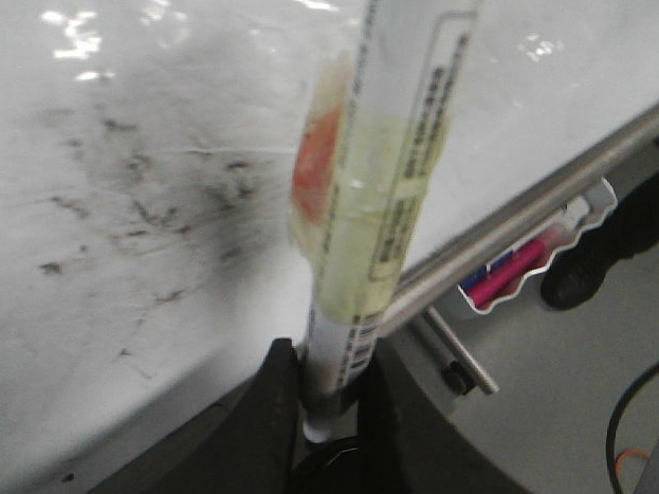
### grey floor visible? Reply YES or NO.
YES

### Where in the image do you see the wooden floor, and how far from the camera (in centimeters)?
wooden floor not visible

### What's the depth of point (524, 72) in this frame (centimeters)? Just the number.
19.2

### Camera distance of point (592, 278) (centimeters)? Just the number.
128.8

